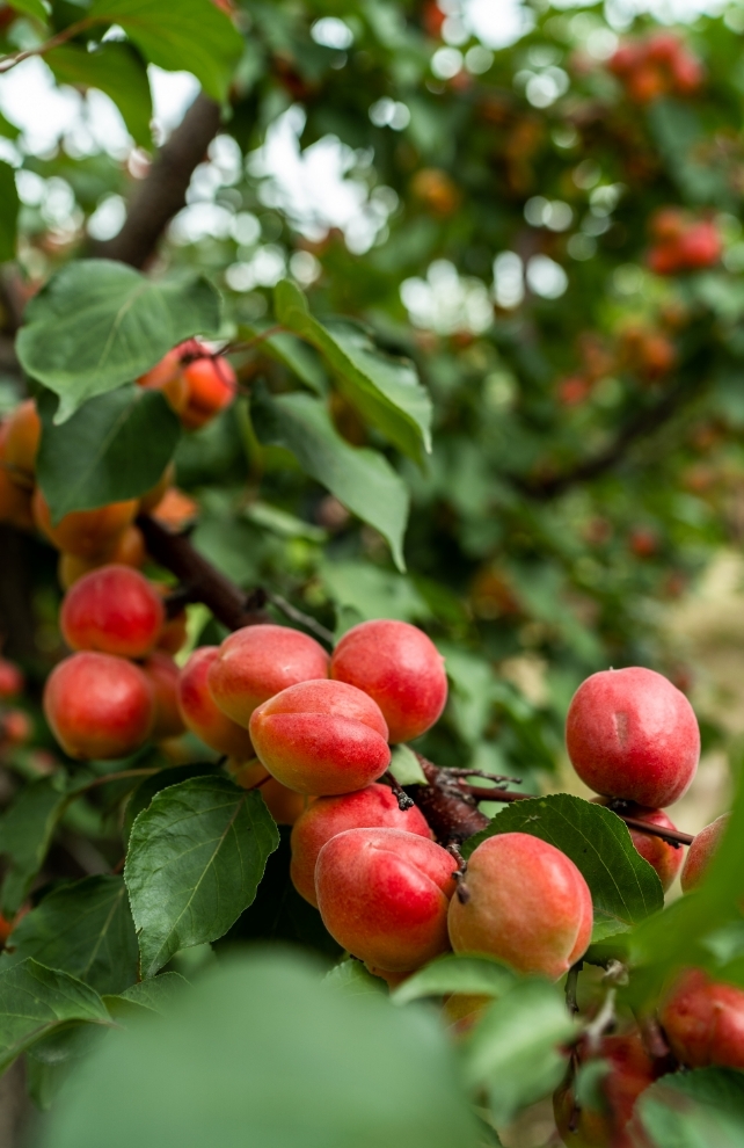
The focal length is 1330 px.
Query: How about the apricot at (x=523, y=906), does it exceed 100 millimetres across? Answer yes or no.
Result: No.
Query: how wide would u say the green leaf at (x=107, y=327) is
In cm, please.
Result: 8.3 centimetres.
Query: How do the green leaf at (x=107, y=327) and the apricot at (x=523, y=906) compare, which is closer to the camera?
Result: The apricot.
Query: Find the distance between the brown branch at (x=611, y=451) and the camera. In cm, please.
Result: 113.2 centimetres.
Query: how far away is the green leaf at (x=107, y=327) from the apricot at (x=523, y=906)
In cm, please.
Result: 28.7 centimetres.
